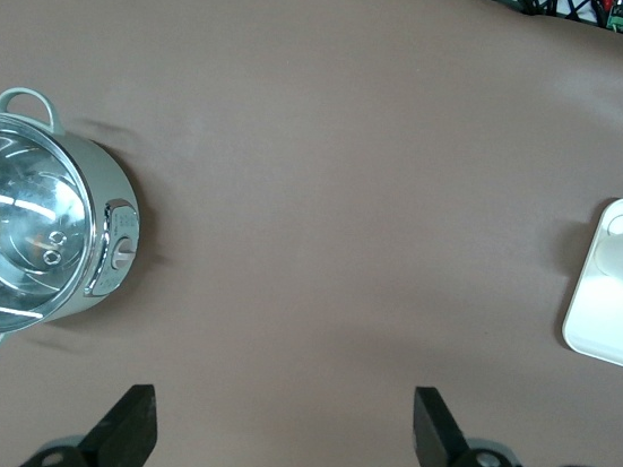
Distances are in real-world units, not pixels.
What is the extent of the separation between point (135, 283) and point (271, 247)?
200 mm

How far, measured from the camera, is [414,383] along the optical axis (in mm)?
608

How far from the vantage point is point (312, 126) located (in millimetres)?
601

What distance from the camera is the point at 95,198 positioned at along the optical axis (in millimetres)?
491

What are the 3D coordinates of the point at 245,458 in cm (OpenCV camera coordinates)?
(-9.4, 32.2, 61.6)

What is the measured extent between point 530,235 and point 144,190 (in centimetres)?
53.7

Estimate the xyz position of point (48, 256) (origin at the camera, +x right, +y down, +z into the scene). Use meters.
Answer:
(-0.319, 0.028, 0.527)

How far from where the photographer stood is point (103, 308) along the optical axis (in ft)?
2.02

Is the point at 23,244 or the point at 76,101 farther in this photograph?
the point at 76,101

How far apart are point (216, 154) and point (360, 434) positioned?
0.44m

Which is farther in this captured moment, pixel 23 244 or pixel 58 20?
pixel 58 20

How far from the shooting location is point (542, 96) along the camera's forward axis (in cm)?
59.4

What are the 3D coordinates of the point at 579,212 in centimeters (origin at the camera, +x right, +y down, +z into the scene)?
(36.8, -2.9, 59.7)

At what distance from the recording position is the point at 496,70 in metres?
0.59

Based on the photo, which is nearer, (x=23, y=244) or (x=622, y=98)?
(x=23, y=244)

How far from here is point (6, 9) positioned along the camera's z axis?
60.5 centimetres

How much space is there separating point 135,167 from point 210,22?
0.22 m

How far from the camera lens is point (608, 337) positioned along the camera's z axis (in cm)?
59.2

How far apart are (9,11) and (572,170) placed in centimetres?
80.0

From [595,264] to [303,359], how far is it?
420mm

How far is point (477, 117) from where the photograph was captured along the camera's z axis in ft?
1.96
